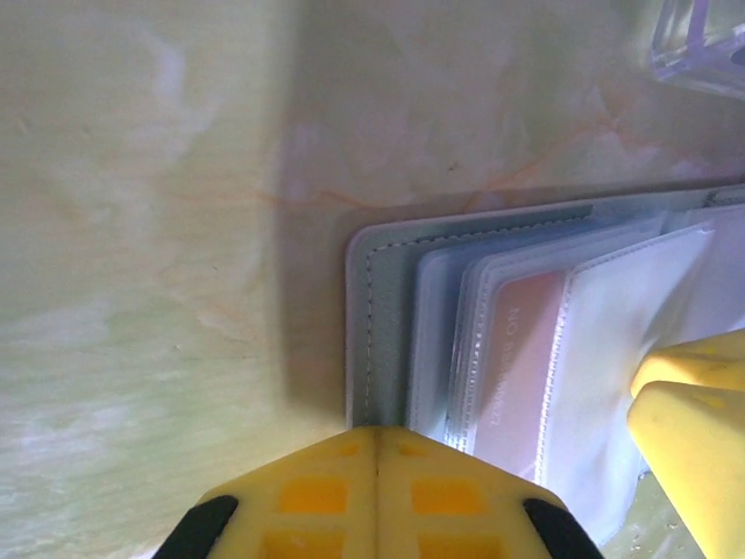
Calculate the gripper-frame translation, excluding approach, that aligns the gripper with the red credit card at <526, 365>. Report lengths in centimetres. Tell me briefly.
=> Just 3.2cm right and 0.8cm up.
wrist camera: gripper needs up or down to point at the holder at <701, 49>? Answer in a sentence.
=> Camera frame says up.
gripper has to go left to reach the holder at <701, 49>?
=> No.
